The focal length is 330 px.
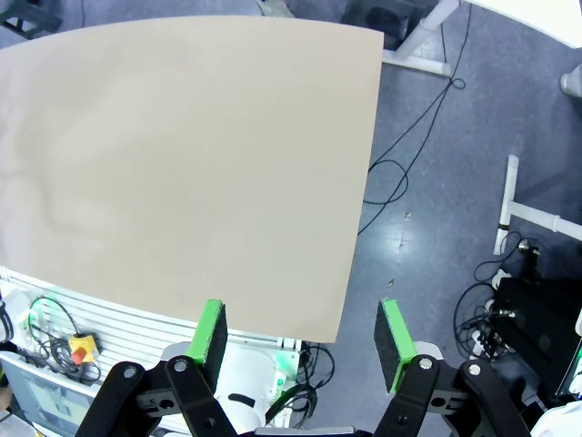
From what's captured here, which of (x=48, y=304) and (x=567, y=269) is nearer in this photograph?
(x=48, y=304)

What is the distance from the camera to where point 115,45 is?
20.93 inches

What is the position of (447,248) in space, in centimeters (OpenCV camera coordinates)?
(75.6, 11.1, 148.1)

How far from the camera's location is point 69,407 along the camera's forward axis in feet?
2.774

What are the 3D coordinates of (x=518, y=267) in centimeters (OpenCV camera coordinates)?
(121.7, 22.0, 147.3)

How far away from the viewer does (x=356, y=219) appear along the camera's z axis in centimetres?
57.8

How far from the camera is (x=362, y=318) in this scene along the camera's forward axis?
157.6 centimetres

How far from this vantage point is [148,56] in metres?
0.535

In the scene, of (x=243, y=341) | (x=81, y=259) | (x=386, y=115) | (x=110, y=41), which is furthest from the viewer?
(x=386, y=115)

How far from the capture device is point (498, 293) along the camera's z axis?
1404 millimetres

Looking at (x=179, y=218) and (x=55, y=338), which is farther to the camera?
(x=55, y=338)

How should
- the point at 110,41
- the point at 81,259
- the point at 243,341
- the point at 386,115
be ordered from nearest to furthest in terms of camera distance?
the point at 110,41, the point at 81,259, the point at 243,341, the point at 386,115

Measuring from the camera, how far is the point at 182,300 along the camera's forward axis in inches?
24.87

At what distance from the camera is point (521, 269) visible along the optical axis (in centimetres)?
147.3

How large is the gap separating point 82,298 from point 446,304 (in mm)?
1592

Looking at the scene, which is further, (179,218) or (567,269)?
(567,269)

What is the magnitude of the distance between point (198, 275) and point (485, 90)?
1506 millimetres

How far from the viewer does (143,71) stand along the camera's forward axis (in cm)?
54.1

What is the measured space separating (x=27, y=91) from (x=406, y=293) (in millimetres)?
1680

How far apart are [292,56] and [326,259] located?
1.203ft

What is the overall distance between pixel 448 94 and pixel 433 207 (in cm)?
53.9

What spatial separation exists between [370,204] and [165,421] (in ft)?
3.953

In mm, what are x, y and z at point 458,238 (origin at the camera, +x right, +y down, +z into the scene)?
(810, 62, 1467)
